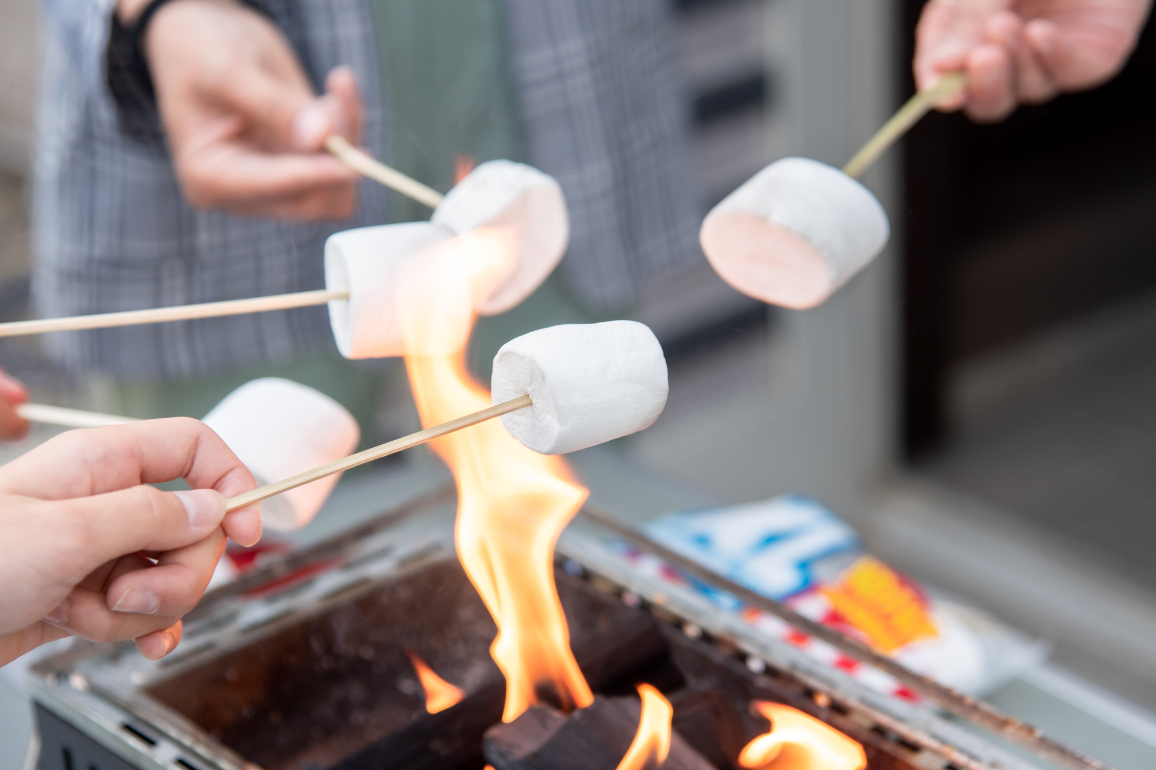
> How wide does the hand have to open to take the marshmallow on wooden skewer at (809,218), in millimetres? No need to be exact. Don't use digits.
Thirty-one millimetres
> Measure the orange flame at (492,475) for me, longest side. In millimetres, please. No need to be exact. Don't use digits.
One hundred nineteen millimetres
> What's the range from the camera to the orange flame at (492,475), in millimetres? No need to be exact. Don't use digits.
Four hundred ten millimetres
